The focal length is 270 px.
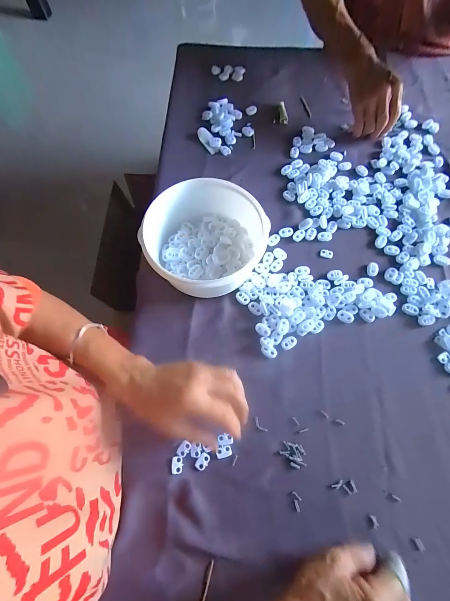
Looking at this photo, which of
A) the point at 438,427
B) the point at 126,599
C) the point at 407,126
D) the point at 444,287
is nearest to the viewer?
the point at 126,599

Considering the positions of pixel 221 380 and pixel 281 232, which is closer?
pixel 221 380

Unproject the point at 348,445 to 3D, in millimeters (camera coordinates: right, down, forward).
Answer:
(153, 179, 323)

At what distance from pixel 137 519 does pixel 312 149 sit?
0.612 m

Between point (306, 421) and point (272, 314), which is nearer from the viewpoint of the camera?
point (306, 421)

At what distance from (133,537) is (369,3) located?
0.963 meters

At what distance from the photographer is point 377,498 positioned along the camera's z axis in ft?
0.993

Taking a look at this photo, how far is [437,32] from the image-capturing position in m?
0.533

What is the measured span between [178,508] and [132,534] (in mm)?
56

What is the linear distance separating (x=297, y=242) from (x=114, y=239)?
1.488 ft

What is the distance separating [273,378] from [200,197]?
27.9 cm

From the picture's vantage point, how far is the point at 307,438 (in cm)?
32.8

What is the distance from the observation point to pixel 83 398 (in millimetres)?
258

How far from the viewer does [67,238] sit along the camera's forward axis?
2.019 m

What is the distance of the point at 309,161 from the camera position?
1.559 feet

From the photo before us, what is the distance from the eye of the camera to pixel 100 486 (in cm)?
26.2

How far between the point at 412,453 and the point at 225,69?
0.741 m

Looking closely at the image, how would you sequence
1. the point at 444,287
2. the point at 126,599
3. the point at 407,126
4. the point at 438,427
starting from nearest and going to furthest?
the point at 126,599, the point at 438,427, the point at 444,287, the point at 407,126

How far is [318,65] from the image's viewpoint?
54.5 centimetres

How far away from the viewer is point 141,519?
29.9 centimetres

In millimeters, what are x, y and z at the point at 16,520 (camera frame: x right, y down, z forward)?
(-135, 142, 170)

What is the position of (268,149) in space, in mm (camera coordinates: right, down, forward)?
(79, -276, 491)
